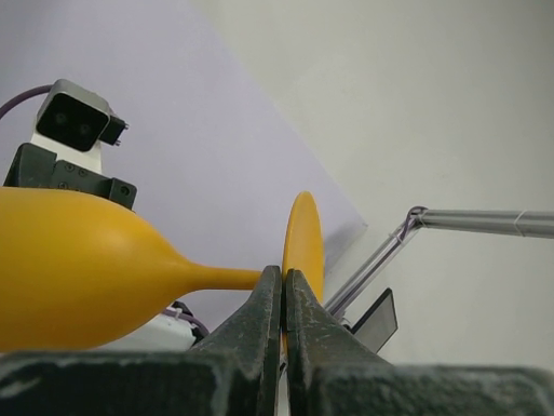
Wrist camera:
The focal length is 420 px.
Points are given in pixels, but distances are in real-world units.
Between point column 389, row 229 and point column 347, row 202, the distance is 5.3 inches.
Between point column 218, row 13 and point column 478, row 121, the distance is 27.5 inches.
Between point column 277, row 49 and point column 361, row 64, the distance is 8.0 inches.
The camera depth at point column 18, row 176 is 11.2 inches.
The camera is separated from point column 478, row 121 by 42.7 inches.
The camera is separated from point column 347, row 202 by 38.0 inches.
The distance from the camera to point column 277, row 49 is 35.4 inches.
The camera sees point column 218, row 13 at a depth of 33.9 inches.
